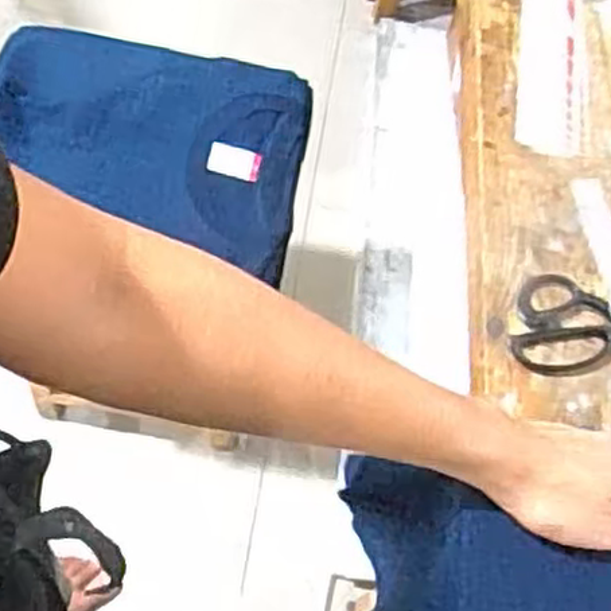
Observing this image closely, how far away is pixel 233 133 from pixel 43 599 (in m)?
0.64

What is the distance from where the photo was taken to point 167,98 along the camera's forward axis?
3.198ft

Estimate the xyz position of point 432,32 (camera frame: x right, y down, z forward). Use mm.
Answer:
(231, -496, 1637)

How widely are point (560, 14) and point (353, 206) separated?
0.72m

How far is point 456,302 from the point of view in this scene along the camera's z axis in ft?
4.71

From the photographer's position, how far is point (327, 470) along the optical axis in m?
1.37

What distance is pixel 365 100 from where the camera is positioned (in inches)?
62.60

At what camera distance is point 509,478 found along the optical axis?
0.48 m

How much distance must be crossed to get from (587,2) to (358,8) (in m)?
0.89

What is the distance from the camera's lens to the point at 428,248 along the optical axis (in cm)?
145.7

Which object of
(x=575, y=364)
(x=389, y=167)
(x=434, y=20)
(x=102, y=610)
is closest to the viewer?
(x=575, y=364)

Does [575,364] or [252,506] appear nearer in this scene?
[575,364]

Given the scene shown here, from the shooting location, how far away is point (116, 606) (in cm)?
129.0

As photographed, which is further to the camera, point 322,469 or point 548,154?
point 322,469

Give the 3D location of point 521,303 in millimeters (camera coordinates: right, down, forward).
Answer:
(173, -2, 725)

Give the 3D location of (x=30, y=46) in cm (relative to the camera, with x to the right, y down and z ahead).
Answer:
(-30.7, -28.9, 99.9)

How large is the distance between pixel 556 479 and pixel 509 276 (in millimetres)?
281

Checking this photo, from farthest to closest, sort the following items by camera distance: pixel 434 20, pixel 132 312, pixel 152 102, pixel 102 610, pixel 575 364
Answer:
pixel 434 20, pixel 102 610, pixel 152 102, pixel 575 364, pixel 132 312

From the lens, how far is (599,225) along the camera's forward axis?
0.76 m

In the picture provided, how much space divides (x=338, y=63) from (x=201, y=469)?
2.468 ft

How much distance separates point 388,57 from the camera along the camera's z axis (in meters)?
1.59

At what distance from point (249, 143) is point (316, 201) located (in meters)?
0.61

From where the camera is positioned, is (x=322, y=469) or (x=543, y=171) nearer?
(x=543, y=171)
